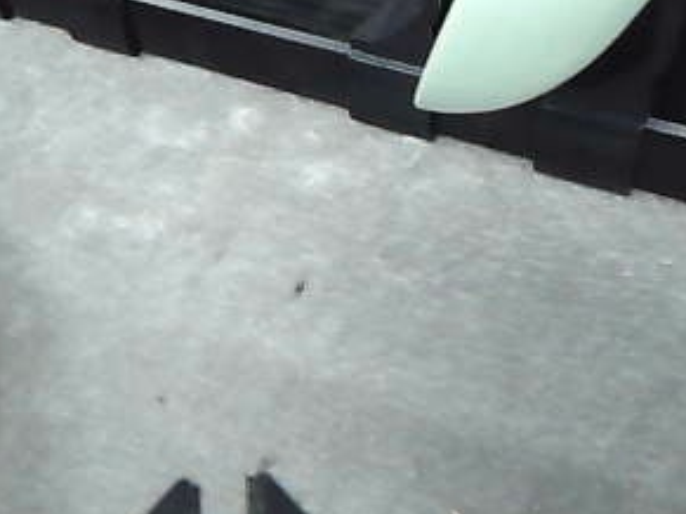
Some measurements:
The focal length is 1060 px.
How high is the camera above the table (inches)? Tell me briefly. It's 8.9 inches up.
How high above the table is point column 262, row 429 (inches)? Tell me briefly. Its height is 0.0 inches.
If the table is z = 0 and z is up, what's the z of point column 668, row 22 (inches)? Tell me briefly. It's 2.1 inches up.
